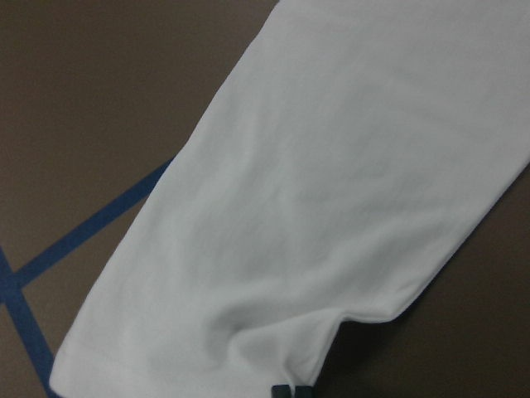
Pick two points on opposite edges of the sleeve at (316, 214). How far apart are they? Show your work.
Real size: about 14.2 cm
Endpoints: (195, 131), (424, 287)
Size in pixels = sqrt((424 - 195)^2 + (287 - 131)^2) = 277 px
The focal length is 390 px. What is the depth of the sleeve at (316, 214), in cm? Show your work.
Depth = focal length * real size / size in pixels = 390 * 14.2 / 277 = 20.0 cm
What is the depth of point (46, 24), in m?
0.254
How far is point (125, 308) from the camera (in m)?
0.187
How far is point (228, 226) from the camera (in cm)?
19.6
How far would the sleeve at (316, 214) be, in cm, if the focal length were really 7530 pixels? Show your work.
Depth = focal length * real size / size in pixels = 7530 * 14.2 / 277 = 386.0 cm
